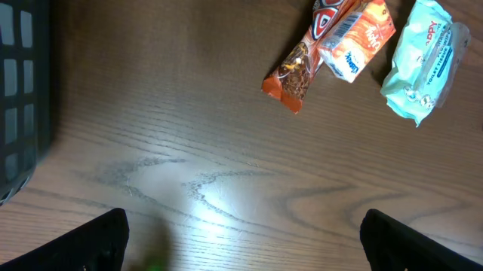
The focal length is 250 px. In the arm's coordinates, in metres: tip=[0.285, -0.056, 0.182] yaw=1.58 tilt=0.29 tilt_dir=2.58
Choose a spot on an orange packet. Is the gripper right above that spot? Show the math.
Orange packet: pixel (359, 35)
Where the gripper would land: (215, 129)
Error right in the image ≈ 0.135 m
Error up in the image ≈ 0.099 m
Image right, in the arm's axes = (cos(yaw), sin(yaw)) = (cos(1.58), sin(1.58)) = (-0.009, 1.000)
Image up, in the arm's axes = (-sin(yaw), cos(yaw)) = (-1.000, -0.009)
Move = error right × image right + error up × image up = 0.135 × (-0.009, 1.000) + 0.099 × (-1.000, -0.009) = (-0.100, 0.134) m
Target = tip + move = (0.285, -0.056) + (-0.100, 0.134) = (0.185, 0.078) m
Length of the move = √((-0.100)² + 0.134²) = 0.167 m
Lined up (within 0.02 m)? 0.167 ≥ 0.02, so no
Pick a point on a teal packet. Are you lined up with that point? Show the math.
Teal packet: pixel (435, 38)
Where the gripper would land: (215, 129)
Error right in the image ≈ 0.225 m
Error up in the image ≈ 0.100 m
Image right, in the arm's axes = (cos(yaw), sin(yaw)) = (cos(1.58), sin(1.58)) = (-0.009, 1.000)
Image up, in the arm's axes = (-sin(yaw), cos(yaw)) = (-1.000, -0.009)
Move = error right × image right + error up × image up = 0.225 × (-0.009, 1.000) + 0.100 × (-1.000, -0.009) = (-0.102, 0.224) m
Target = tip + move = (0.285, -0.056) + (-0.102, 0.224) = (0.183, 0.168) m
Length of the move = √((-0.102)² + 0.224²) = 0.246 m
Lined up (within 0.02 m)? 0.246 ≥ 0.02, so no
